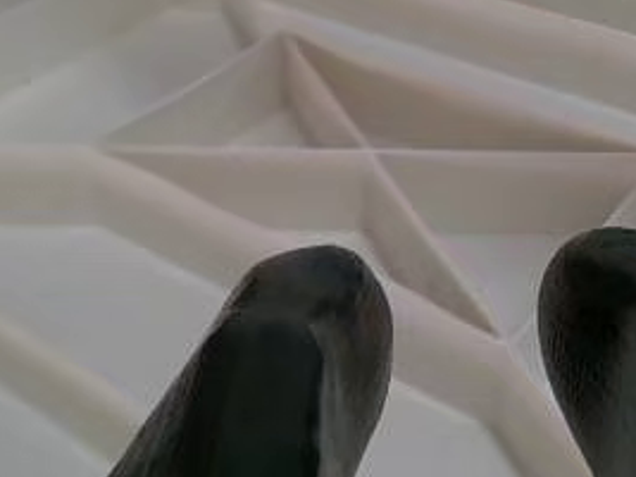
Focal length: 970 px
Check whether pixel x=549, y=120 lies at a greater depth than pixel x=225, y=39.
No
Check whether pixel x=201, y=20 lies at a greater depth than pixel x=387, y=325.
Yes
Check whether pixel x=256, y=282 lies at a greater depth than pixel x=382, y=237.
No
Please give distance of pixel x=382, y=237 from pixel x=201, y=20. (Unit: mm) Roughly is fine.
195 millimeters
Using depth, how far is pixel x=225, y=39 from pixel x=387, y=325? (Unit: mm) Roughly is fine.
310 millimeters
